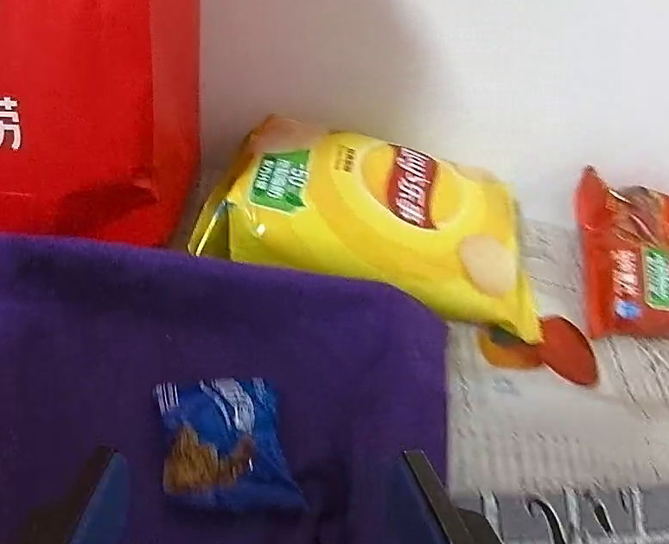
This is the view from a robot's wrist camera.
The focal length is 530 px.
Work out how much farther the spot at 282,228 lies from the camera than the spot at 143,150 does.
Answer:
Approximately 1.6 in.
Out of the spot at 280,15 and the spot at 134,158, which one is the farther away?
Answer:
I'd go with the spot at 280,15.
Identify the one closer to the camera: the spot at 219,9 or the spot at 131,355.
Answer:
It's the spot at 131,355.
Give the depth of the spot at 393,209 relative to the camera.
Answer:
It's about 11.1 in away.
